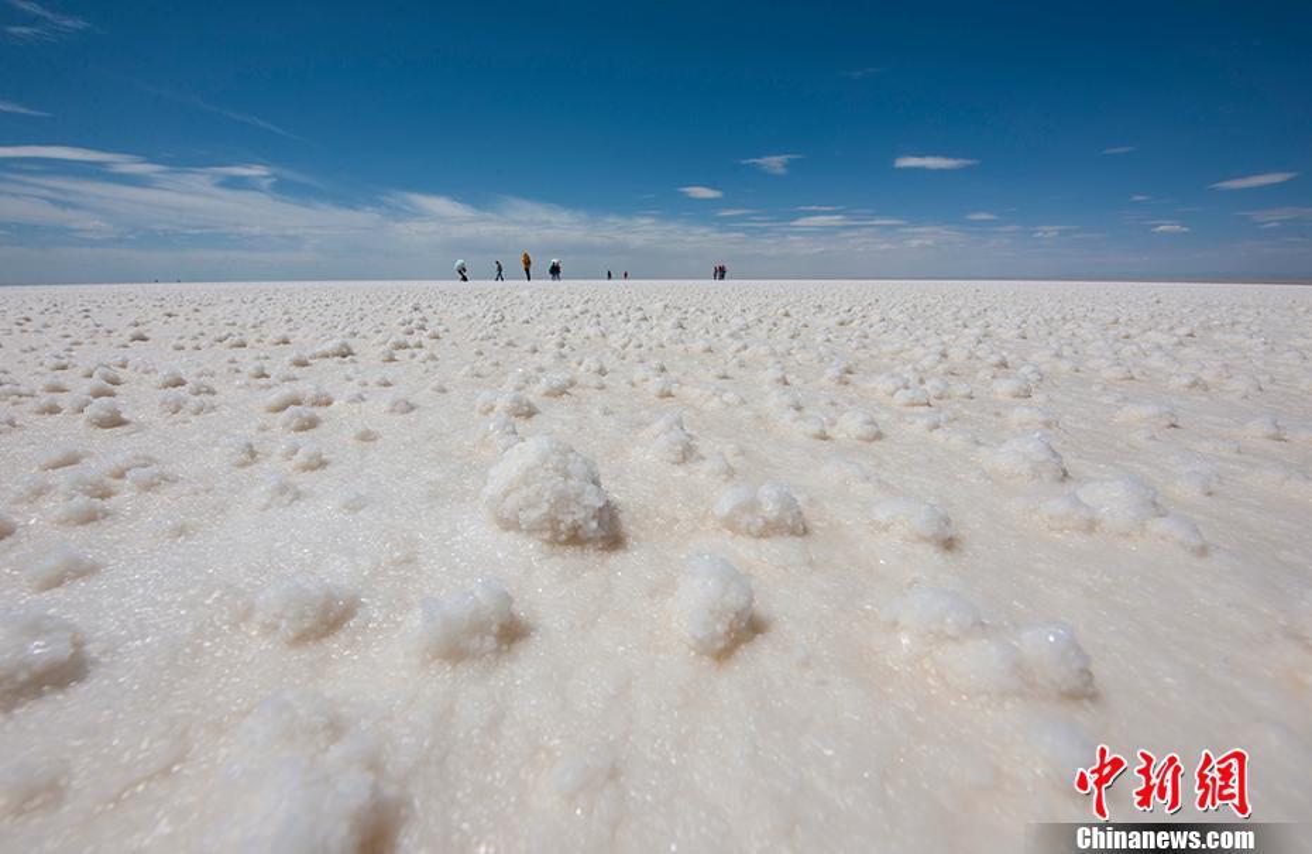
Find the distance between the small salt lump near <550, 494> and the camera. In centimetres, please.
It's about 37.2 centimetres away.
